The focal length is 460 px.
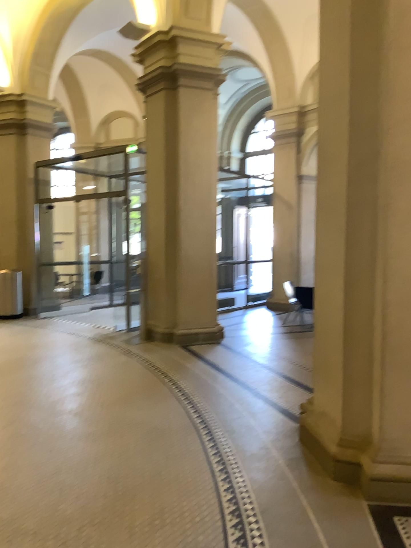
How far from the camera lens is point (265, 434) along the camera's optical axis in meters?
3.69

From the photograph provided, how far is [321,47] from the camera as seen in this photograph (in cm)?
323

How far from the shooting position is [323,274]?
10.7 feet

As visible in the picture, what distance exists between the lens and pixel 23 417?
4.02 m

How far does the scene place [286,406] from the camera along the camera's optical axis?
4.30 meters

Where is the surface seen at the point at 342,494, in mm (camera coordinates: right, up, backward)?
(850, -1395, -2805)

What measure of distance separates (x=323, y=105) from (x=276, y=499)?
8.49 feet

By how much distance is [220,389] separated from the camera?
4777 millimetres

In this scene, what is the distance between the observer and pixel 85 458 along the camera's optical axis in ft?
10.8

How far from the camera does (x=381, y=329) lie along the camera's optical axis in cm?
280

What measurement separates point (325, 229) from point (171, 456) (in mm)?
1969

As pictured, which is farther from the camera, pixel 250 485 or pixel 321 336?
pixel 321 336

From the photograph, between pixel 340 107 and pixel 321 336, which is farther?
pixel 321 336

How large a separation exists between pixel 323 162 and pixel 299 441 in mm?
2111

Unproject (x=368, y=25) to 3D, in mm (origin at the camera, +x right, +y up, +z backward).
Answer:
(1006, 1490, -2799)

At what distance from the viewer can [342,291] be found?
3023 mm

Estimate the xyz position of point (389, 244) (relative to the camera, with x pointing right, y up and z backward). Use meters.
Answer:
(1.09, 0.14, -2.68)

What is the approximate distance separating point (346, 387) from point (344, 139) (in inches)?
64.1

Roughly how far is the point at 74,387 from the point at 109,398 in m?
0.52

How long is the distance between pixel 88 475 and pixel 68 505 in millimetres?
352
